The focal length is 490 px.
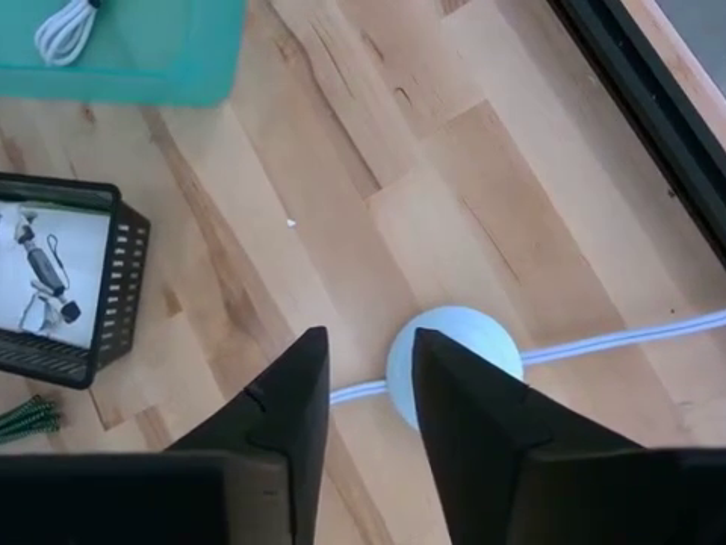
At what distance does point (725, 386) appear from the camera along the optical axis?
0.815 ft

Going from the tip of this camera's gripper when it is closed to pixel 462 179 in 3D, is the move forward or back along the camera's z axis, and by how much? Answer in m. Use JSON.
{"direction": "forward", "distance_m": 0.167}

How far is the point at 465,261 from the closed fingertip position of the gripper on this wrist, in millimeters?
174

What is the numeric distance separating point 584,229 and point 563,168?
1.33 inches

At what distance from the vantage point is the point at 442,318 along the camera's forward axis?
0.26 meters

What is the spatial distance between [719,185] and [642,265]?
0.160ft

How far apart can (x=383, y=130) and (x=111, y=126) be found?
186mm

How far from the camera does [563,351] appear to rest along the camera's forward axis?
25.6cm

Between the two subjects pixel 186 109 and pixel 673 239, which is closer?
pixel 673 239

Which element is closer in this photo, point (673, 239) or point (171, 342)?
point (673, 239)

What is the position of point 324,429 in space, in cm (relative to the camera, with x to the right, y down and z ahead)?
(-0.7, 2.8, 8.9)

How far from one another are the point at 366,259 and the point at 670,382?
166 millimetres

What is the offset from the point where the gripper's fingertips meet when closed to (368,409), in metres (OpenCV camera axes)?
(-0.001, 0.059, 0.170)

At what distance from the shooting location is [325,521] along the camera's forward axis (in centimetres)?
28.1

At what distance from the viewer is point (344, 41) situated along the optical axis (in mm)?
293

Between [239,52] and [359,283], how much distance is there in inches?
6.52

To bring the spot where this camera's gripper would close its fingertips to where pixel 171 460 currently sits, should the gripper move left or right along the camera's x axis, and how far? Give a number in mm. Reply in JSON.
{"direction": "left", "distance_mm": 17}

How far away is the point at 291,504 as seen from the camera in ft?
0.19

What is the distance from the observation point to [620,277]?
25.9cm

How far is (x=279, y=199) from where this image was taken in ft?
0.97

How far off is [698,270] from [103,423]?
35.5 centimetres

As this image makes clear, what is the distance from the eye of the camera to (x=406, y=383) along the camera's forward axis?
0.26 m

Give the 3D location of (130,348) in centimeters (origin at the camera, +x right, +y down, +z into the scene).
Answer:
(-14.8, 4.9, 30.4)

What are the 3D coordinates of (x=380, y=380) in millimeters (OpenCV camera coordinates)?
(9, 60, 276)

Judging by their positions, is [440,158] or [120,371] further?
[120,371]
